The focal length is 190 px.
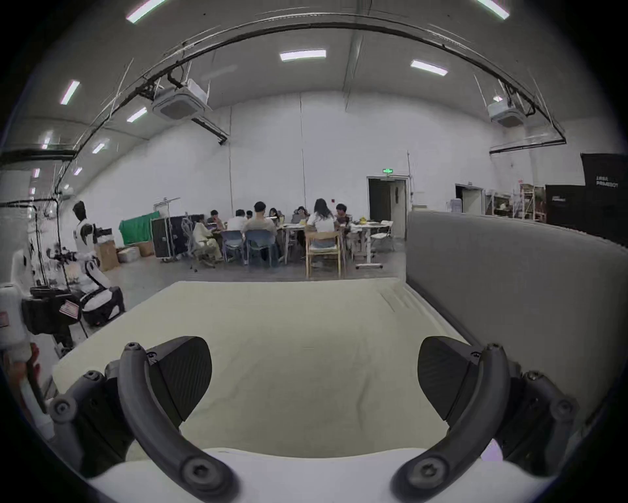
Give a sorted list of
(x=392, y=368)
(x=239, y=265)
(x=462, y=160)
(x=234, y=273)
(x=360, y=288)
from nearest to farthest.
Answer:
(x=392, y=368), (x=360, y=288), (x=234, y=273), (x=239, y=265), (x=462, y=160)

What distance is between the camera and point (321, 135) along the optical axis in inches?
214.55

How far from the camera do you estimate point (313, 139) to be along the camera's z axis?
17.979 ft

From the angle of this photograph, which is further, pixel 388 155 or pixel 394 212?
pixel 394 212

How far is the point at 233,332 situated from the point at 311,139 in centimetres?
624.5

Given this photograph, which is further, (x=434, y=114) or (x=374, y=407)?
(x=434, y=114)

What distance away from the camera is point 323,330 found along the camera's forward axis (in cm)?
79.5

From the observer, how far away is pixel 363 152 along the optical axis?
5.54 metres

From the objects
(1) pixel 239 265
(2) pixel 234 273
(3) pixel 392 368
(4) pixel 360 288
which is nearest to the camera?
(3) pixel 392 368

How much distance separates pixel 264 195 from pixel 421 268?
574.9 centimetres

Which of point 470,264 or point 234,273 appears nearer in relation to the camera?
point 470,264

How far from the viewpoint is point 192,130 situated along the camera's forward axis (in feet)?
17.62

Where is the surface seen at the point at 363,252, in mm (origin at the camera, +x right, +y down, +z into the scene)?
(1144, 21, 4166)

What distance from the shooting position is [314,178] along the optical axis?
576.8cm

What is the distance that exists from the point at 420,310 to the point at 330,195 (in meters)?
5.45

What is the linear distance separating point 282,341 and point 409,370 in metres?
0.51

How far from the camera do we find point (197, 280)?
2.96 m

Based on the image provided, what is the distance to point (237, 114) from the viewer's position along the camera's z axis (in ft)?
17.33

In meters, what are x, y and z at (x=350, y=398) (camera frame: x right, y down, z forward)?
(0.109, 0.432, 0.433)

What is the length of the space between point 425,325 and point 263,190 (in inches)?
239.35

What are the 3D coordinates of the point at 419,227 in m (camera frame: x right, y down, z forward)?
(0.667, -0.154, 1.056)

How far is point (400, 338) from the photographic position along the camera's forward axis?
677 mm

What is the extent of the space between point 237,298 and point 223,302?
0.10 m
